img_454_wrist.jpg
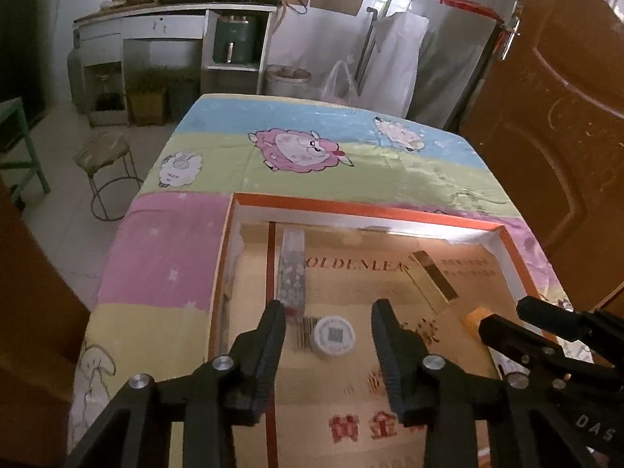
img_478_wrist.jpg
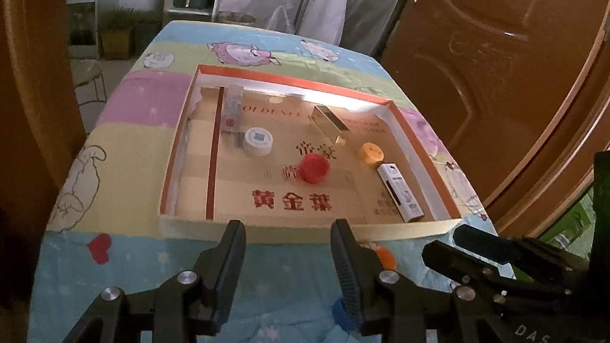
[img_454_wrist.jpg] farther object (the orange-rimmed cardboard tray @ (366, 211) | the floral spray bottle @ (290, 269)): the orange-rimmed cardboard tray
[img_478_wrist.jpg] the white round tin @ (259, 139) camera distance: 263 mm
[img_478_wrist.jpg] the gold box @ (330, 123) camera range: 316 mm
